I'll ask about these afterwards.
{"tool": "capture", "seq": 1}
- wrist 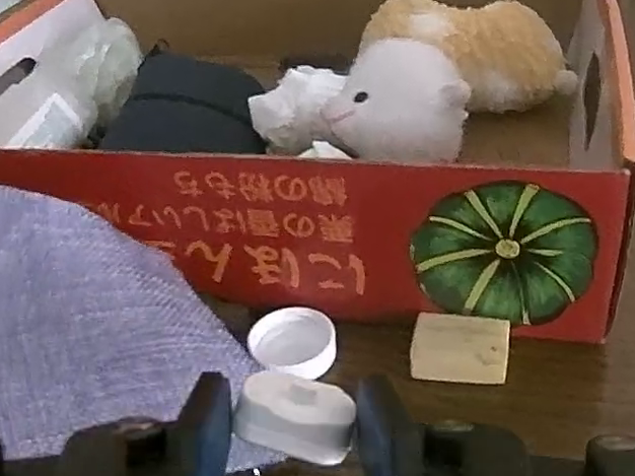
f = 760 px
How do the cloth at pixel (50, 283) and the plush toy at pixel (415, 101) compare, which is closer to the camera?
cloth
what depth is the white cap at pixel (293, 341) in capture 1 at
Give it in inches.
10.2
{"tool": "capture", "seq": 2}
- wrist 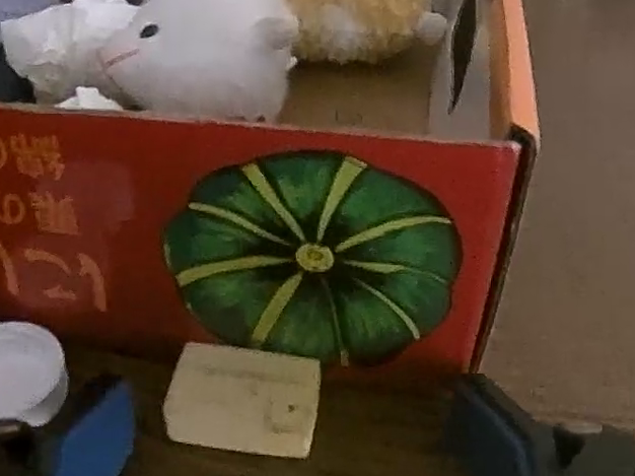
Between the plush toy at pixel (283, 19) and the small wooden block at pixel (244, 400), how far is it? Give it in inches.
4.9
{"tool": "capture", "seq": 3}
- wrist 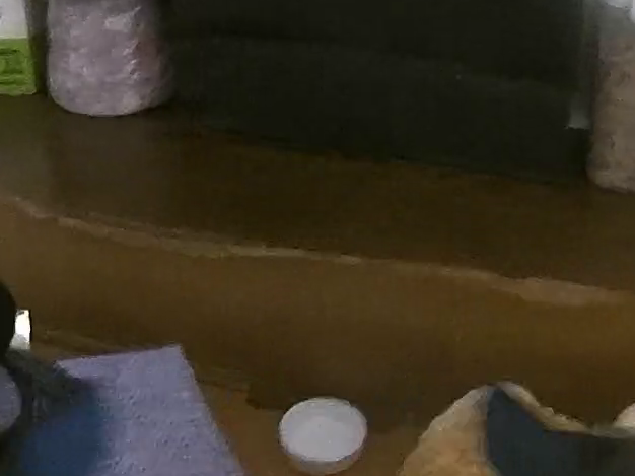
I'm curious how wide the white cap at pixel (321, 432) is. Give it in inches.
1.3
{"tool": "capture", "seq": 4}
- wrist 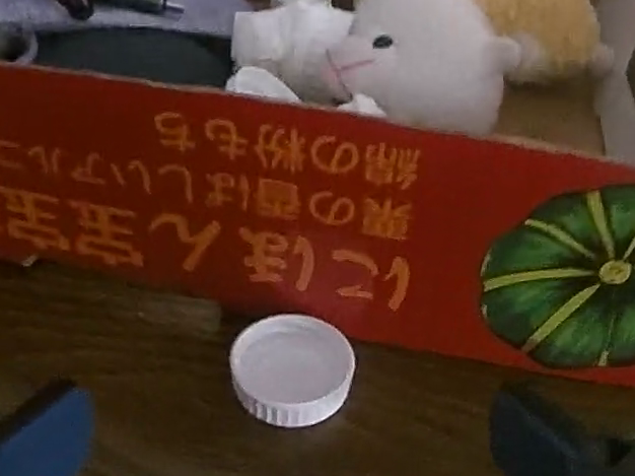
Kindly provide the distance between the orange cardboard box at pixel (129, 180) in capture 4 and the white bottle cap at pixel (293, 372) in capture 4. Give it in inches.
2.4
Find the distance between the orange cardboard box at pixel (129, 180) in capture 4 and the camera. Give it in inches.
7.1
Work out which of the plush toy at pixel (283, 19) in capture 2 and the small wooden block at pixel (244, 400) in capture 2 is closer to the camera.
small wooden block
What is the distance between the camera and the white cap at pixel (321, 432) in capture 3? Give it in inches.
10.3
